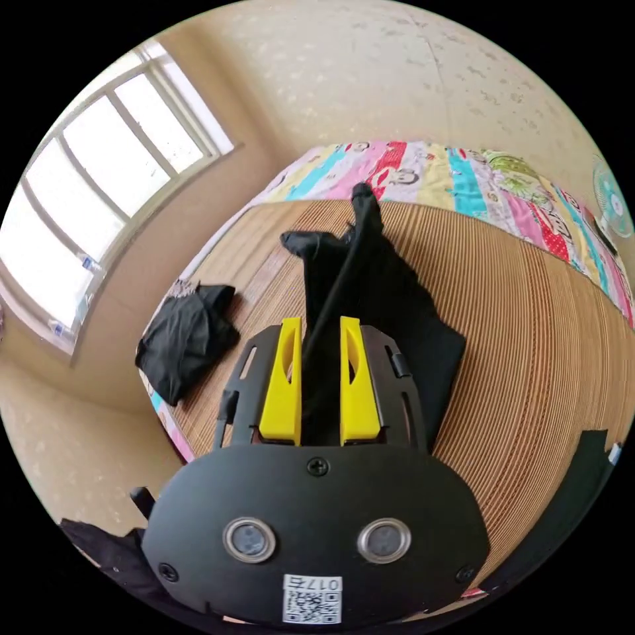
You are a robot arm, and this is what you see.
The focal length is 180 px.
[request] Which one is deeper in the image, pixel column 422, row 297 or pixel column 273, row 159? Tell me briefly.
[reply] The more distant is pixel column 273, row 159.
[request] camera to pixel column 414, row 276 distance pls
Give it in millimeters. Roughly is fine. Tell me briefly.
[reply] Roughly 289 millimetres.
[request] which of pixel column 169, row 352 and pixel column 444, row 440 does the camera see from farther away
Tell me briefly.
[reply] Pixel column 169, row 352 lies farther out.
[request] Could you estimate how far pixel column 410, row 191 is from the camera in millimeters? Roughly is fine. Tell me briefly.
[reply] Somewhere near 442 millimetres.
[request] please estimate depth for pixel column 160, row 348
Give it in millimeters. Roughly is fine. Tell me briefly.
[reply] I'd estimate 369 millimetres.
